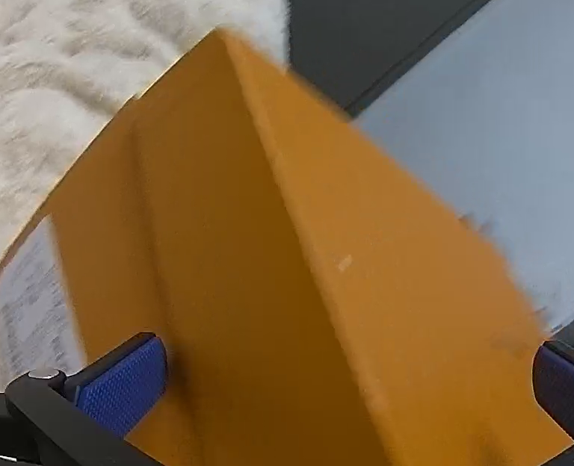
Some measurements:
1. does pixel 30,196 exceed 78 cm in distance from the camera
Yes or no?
no
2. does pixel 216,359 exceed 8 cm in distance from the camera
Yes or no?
yes
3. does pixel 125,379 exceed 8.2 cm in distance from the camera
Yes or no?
yes
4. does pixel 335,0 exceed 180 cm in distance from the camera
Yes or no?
yes
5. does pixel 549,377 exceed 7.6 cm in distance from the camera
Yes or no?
yes
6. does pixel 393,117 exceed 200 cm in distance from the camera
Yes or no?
yes
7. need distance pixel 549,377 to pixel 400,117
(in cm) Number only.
253.8
